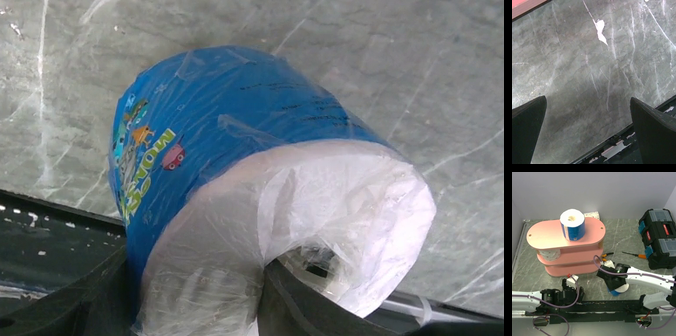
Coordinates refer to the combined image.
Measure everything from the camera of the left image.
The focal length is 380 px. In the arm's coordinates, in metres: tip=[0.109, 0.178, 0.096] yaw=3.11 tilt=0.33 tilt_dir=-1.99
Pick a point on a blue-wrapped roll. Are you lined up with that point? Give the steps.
Blue-wrapped roll: at (244, 156)
Going straight down, the gripper lands at: (182, 156)
Offset right in the picture ≈ 0.011 m
Offset up in the picture ≈ 0.053 m
Picture right, in the arm's axes = (cos(yaw), sin(yaw)) = (cos(3.11), sin(3.11)) = (-1.000, 0.032)
Picture up, in the arm's axes = (-sin(yaw), cos(yaw)) = (-0.032, -1.000)
Move = offset right × picture right + offset up × picture up = 0.011 × (-1.000, 0.032) + 0.053 × (-0.032, -1.000) = (-0.013, -0.053) m
Goal = tip + move = (0.109, 0.178) + (-0.013, -0.053) = (0.096, 0.125) m
Distance to move = √((-0.013)² + (-0.053)²) = 0.055 m
Lined up (within 0.02 m)? 0.055 ≥ 0.02, so no
